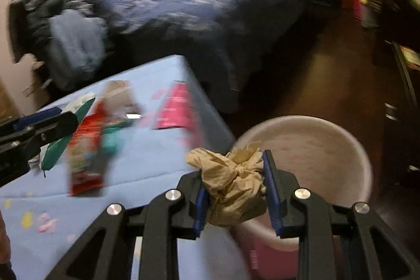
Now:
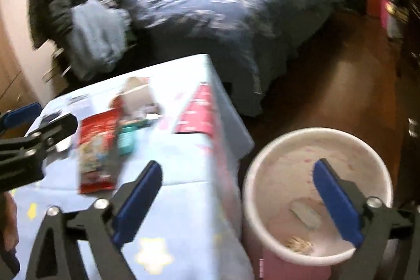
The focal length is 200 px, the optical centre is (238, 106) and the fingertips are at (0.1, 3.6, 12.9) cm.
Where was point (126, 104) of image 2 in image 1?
[108, 107]
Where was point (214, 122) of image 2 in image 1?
[192, 117]
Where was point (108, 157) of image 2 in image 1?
[97, 156]
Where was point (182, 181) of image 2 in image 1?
[166, 172]
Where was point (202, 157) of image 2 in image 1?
[182, 148]
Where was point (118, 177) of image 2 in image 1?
[104, 175]
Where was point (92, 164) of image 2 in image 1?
[81, 164]
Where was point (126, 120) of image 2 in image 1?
[109, 121]
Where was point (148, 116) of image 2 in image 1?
[129, 116]
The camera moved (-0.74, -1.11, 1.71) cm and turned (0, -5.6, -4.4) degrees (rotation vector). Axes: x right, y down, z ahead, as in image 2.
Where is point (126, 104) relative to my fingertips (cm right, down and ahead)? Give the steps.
In image 1: (108, 107)
Lens distortion: too large to triangulate
Depth ≈ 26.6 cm
Right of the camera ≈ -16.8 cm
Down from the camera ≈ -0.3 cm
Offset = (right, down, depth) - fingertips = (-16.8, -0.3, 26.6) - (0.1, 3.6, 12.9) = (-16.9, -3.9, 13.7) cm
Is that point where the fingertips would close? no
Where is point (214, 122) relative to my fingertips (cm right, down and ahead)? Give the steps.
In image 1: (192, 117)
Lens distortion: small
Corrected for the turn = (192, 117) rotated by (0, 5.6, 4.4) degrees = (211, 114)
Shift in y = 114 - 122 = -8 px, too small to triangulate
Depth ≈ 30.3 cm
Right of the camera = (x - centre x) * depth / focal length = (214 - 238) * 30.3 / 200 = -3.6 cm
Down from the camera = (y - centre y) * depth / focal length = (122 - 106) * 30.3 / 200 = 2.4 cm
Offset = (right, down, depth) - fingertips = (-3.6, 2.4, 30.3) - (0.1, 3.6, 12.9) = (-3.7, -1.2, 17.4) cm
Is that point where the fingertips would close? no
